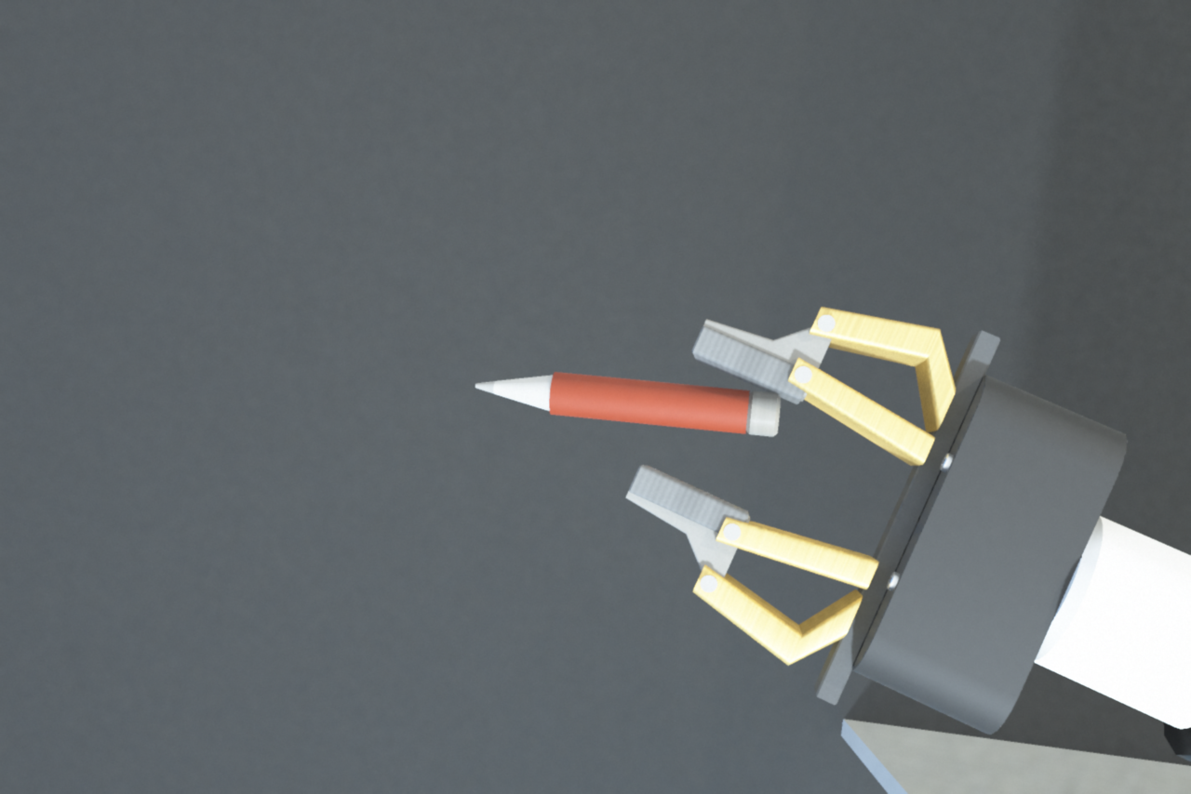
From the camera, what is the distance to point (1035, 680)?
144.1cm

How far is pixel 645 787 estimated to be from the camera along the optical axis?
1.435 meters

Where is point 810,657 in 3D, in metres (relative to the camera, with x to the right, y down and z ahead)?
(0.260, 0.315, 1.440)

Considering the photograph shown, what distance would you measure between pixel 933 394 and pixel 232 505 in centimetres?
125.1

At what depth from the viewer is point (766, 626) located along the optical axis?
31.5cm

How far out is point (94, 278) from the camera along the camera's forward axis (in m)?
1.447

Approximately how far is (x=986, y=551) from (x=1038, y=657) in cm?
3.2

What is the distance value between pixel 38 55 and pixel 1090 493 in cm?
147.0

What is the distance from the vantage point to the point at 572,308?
4.753ft

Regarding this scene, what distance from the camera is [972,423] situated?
0.308m

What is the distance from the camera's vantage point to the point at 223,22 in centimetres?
145.5

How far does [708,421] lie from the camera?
1.074 ft

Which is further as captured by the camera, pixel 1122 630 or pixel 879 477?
pixel 879 477

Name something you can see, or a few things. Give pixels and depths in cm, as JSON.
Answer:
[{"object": "marker", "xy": [646, 402], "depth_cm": 32.9}]

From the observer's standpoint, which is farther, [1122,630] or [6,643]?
[6,643]

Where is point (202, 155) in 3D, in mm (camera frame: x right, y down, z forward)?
(-478, -293, 1451)
